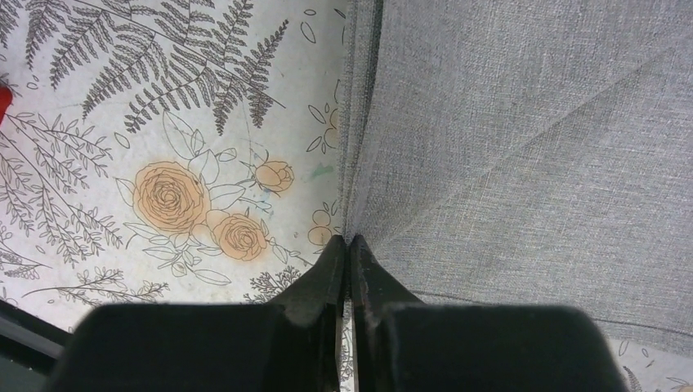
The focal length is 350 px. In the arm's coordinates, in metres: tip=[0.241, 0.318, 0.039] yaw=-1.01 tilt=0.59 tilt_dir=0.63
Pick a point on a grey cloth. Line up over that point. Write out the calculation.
Grey cloth: pixel (518, 149)
Going straight down, the gripper lands at: (351, 221)
Gap right in the picture ≈ 0.079 m
Gap up in the picture ≈ 0.035 m
Picture right, in the arm's axes = (cos(yaw), sin(yaw)) = (cos(-1.01), sin(-1.01)) = (0.532, -0.847)
Picture up, in the arm's axes = (-sin(yaw), cos(yaw)) = (0.847, 0.532)
Move = gap right * picture right + gap up * picture up = 0.079 * (0.532, -0.847) + 0.035 * (0.847, 0.532) = (0.072, -0.048) m
Goal = tip + move = (0.241, 0.318) + (0.072, -0.048) = (0.313, 0.270) m
Distance to move = sqrt(0.072^2 + (-0.048)^2) = 0.087 m
Lined up already (within 0.02 m)? 0.087 >= 0.02, so no
